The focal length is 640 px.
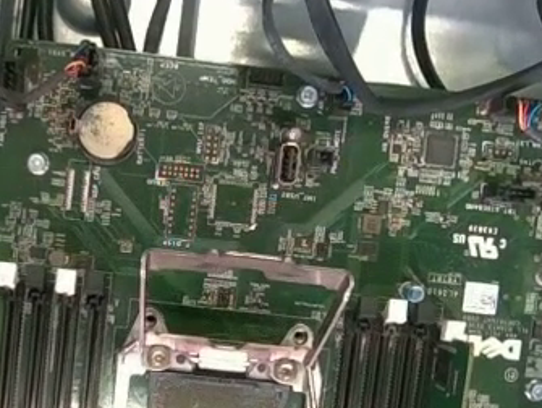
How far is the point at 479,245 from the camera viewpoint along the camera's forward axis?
0.820 ft

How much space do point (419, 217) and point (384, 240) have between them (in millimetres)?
16

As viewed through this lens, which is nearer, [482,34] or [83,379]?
[83,379]

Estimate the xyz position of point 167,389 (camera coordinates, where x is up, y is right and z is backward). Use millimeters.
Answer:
(-68, -38, -228)

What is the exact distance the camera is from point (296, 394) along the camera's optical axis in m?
0.24

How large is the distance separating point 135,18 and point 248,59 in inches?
1.84

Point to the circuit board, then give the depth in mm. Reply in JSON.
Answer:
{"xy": [220, 198], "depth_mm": 238}

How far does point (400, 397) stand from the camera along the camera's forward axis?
23.9 centimetres

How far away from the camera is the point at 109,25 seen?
24.6cm

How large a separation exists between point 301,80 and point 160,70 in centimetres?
5.2

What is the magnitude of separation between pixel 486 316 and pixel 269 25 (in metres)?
0.14

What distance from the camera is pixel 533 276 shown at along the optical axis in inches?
9.93

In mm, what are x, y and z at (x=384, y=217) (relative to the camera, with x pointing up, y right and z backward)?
(-6, 42, -246)

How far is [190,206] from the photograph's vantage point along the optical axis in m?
0.24

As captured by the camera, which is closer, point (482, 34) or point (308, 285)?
point (308, 285)

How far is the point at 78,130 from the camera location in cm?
22.6

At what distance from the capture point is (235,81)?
0.789 feet
